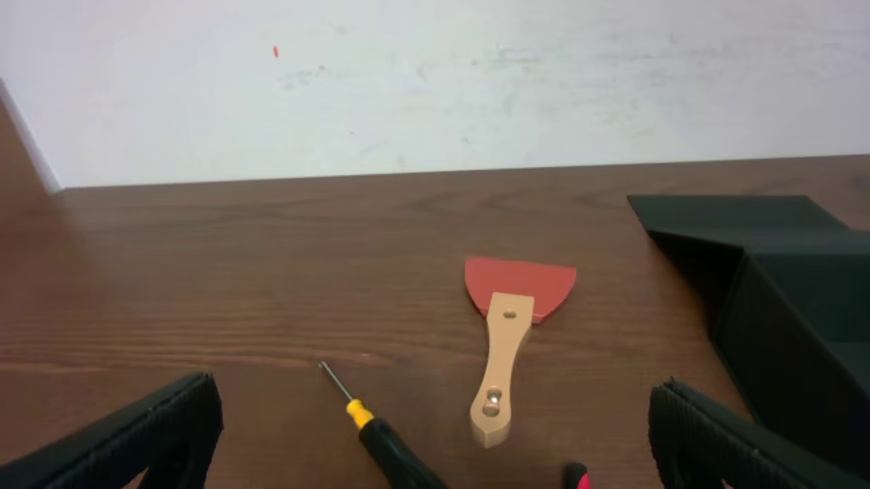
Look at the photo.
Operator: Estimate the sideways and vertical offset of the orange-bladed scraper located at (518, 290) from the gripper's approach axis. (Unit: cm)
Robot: 6.6 centimetres to the right, then 12.0 centimetres down.
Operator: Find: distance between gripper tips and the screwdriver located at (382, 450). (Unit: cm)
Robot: ~17.7 centimetres.
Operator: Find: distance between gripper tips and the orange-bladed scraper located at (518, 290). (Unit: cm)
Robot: ~27.6 centimetres.
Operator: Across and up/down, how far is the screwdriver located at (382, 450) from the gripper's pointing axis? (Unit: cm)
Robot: 3.1 centimetres to the left, then 14.2 centimetres down.
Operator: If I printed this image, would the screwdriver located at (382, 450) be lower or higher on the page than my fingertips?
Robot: Lower.
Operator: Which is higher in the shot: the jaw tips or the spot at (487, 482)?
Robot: The jaw tips.
